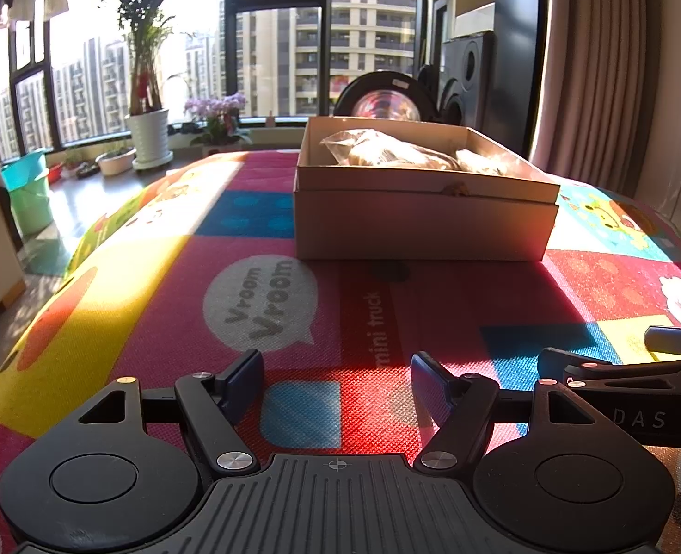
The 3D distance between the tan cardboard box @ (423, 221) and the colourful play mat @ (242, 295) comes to 12.7 centimeters.
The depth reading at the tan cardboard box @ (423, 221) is 22.6 centimeters.
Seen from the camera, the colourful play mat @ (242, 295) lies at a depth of 20.7 centimeters.
